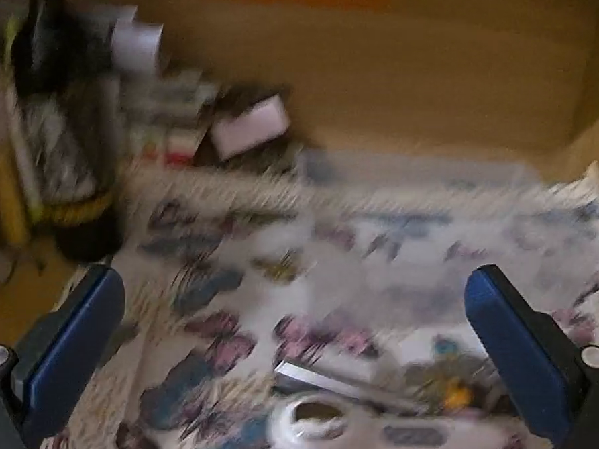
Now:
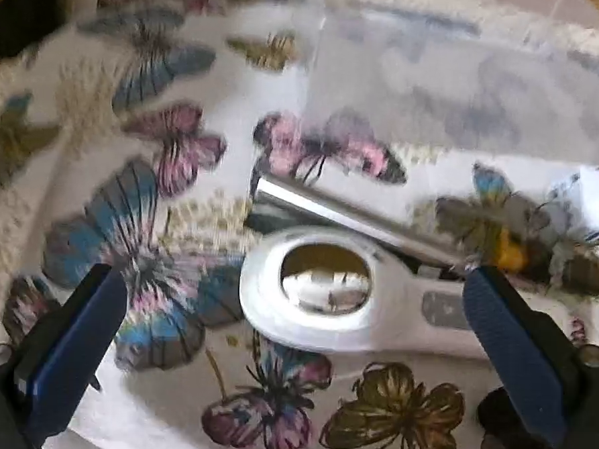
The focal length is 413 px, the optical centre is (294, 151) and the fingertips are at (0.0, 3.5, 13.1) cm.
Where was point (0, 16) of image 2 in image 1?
[75, 233]
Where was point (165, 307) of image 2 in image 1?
[221, 440]
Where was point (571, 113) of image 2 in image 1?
[528, 272]
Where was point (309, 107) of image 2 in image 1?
[313, 307]
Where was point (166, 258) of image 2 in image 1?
[220, 413]
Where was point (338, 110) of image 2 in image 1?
[334, 307]
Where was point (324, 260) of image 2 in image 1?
[319, 410]
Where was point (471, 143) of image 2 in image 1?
[433, 320]
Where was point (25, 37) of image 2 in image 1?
[95, 250]
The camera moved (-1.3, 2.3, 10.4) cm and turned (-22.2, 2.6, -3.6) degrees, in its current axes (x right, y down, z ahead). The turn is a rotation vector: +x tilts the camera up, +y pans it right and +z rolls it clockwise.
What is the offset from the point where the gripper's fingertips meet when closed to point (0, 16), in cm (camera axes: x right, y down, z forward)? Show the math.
Match in image 1: (75, 233)
Lens distortion: too large to triangulate
Depth by eye ≈ 20.1 cm
Right of the camera ≈ -18.5 cm
Down from the camera ≈ -8.5 cm
Offset = (right, down, depth) - fingertips = (-18.5, -8.5, 20.1) - (0.0, 3.5, 13.1) = (-18.5, -12.0, 7.0) cm
If I closed now, would that point be between the fingertips? no
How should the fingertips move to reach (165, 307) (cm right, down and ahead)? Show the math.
Match in image 1: (221, 440)
Lens distortion: too large to triangulate
Depth by eye ≈ 14.0 cm
Right of the camera ≈ -4.8 cm
Down from the camera ≈ 5.8 cm
Offset = (right, down, depth) - fingertips = (-4.8, 5.8, 14.0) - (0.0, 3.5, 13.1) = (-4.8, 2.3, 0.9) cm
If I closed now, would that point be between the fingertips? no
